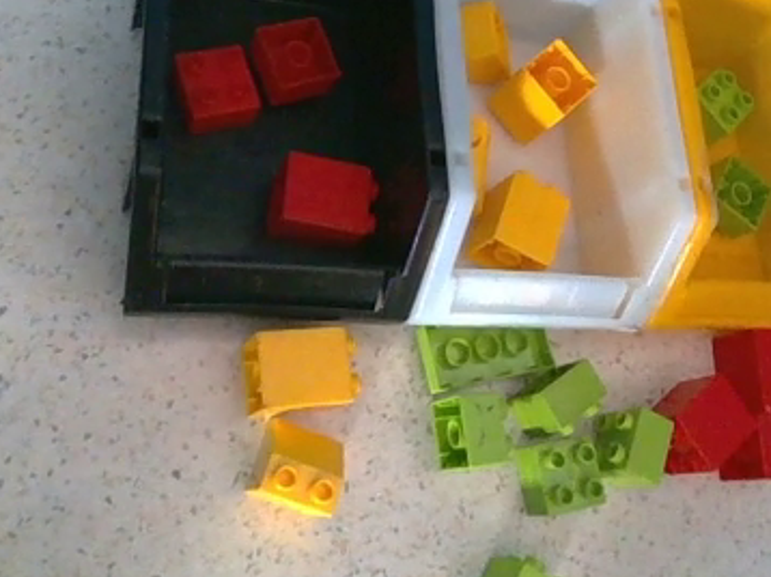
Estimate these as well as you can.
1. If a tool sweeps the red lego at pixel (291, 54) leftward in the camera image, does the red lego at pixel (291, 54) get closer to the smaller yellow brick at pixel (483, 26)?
no
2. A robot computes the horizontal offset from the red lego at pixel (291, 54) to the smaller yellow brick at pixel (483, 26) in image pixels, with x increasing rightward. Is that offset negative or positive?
positive
